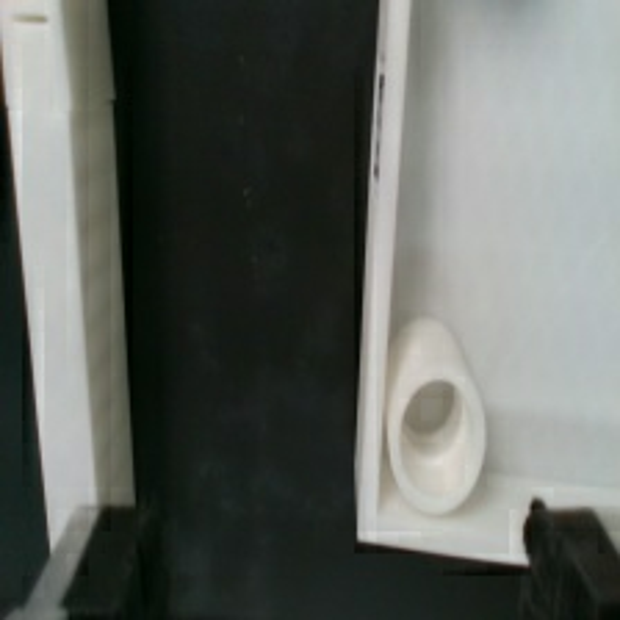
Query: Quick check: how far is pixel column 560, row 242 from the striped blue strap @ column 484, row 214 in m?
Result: No striped blue strap in view, so I can't say.
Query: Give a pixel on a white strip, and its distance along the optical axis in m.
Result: column 56, row 250, 0.149 meters
